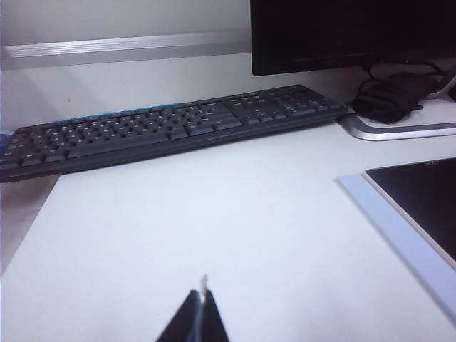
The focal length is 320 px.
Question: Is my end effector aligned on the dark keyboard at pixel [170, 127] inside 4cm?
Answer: no

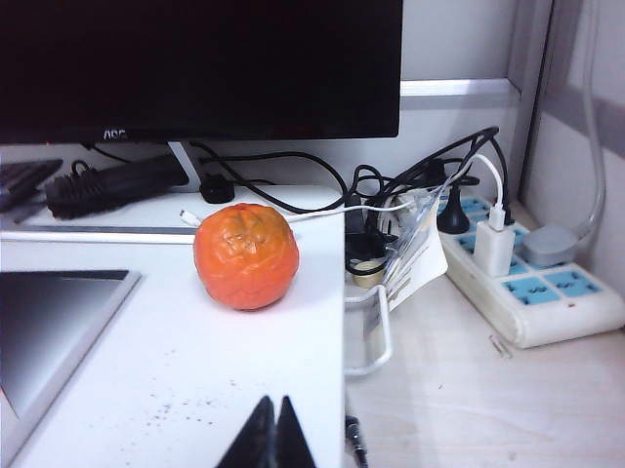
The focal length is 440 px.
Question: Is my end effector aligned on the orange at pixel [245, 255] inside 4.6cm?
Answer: no

